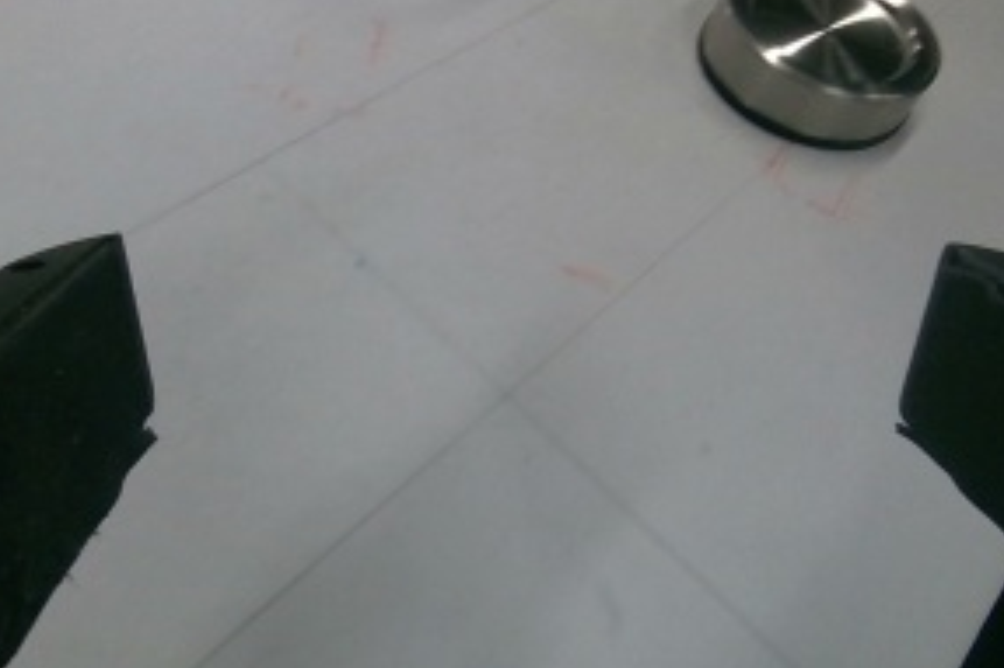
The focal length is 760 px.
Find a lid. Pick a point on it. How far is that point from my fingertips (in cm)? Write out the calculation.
Where the fingertips would meet: pixel (513, 303), depth: about 10.8 cm
Lid: pixel (816, 26), depth: about 24.0 cm
Forward = object depth - fingertip depth = 24.0 - 10.8 = 13.2 cm
Right of the fingertips: about 10.3 cm
Down from the fingertips: about -9.4 cm
Total distance = sqrt(forward^2 + right^2 + down^2) = sqrt(13.2^2 + 10.3^2 + (-9.4)^2) = 19.2 cm
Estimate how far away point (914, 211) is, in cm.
22.8
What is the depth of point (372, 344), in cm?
17.9
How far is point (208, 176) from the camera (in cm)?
19.7
